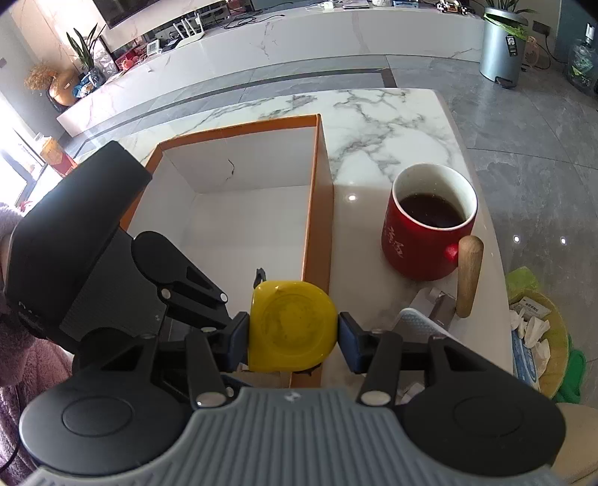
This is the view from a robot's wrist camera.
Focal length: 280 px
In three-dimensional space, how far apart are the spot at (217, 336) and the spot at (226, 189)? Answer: roughly 333 millimeters
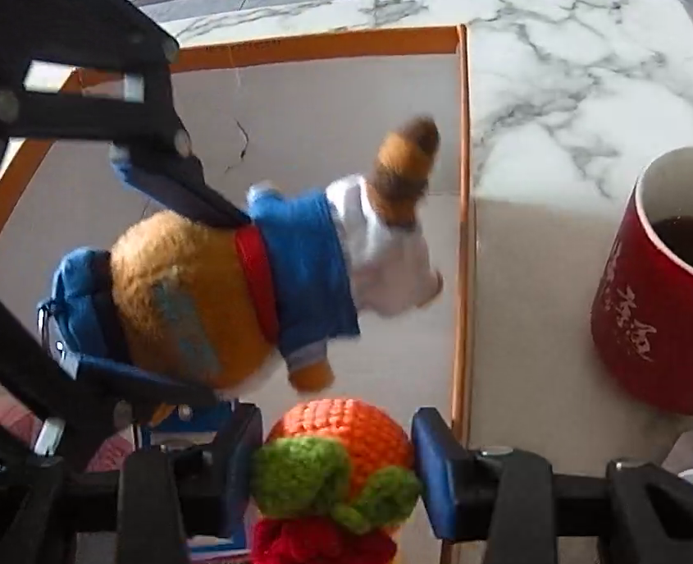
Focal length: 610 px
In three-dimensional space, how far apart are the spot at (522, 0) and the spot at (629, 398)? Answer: roughly 368 millimeters
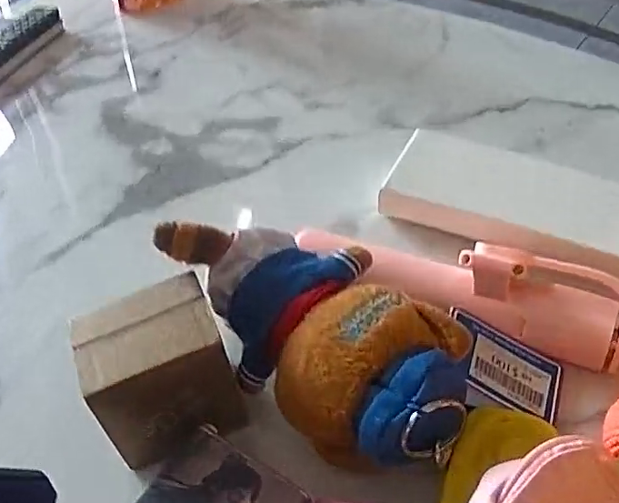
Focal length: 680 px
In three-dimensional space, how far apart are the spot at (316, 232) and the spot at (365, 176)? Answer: roughly 86 millimeters
